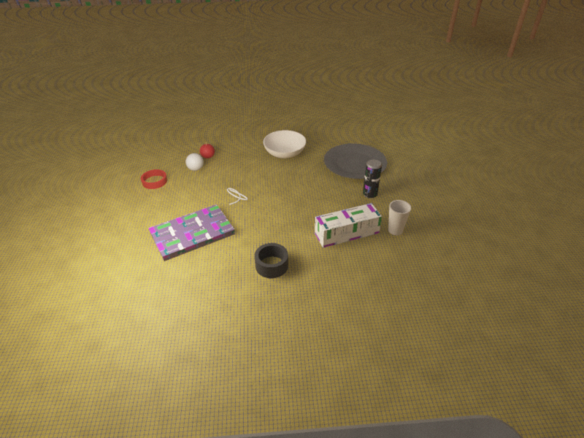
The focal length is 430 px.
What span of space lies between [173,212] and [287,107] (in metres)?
0.85

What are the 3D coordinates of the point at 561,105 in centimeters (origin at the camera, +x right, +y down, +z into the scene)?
(127.9, -53.8, 205.7)

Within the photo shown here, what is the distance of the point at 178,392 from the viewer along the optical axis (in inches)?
39.64

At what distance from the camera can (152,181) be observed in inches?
64.09

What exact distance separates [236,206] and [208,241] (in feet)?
0.66

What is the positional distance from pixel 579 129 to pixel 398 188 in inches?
37.59

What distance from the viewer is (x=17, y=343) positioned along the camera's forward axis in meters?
1.11

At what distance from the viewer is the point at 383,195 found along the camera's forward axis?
1.55 m

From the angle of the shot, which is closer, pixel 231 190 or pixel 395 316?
pixel 395 316

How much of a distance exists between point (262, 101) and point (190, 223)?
939mm

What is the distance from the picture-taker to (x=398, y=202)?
54.13 inches

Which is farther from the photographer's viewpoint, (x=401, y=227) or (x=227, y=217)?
(x=227, y=217)

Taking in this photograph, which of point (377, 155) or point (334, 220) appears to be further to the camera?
point (377, 155)

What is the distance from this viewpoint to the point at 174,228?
1394mm

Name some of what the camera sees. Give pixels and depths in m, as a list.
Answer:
- bowl (285,144): 1.802 m
- box (347,225): 1.328 m

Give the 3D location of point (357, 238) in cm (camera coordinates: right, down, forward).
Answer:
(20.8, 6.2, 138.3)

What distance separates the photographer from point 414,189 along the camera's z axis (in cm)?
157.8

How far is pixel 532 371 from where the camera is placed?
1.04m
